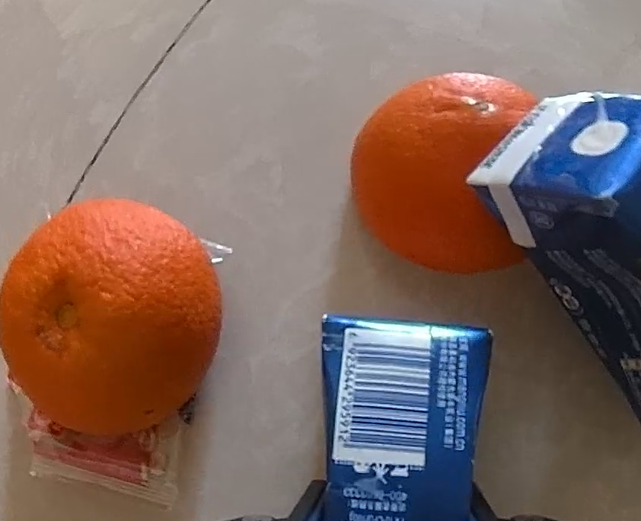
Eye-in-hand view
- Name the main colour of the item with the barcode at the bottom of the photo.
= Blue
- Could you tell me how far apart the red-and-white snack packet seen at 103,465 and the spot at pixel 187,482 really are, in m?
= 0.035
- What is the distance between the blue drink carton seen at 401,427 and the orange seen at 431,177, measured point to point, in m?
= 0.092
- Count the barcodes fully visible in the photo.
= One
- From the camera, how far is the blue drink carton seen at 401,427, in m?
= 0.127
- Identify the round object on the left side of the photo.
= An orange
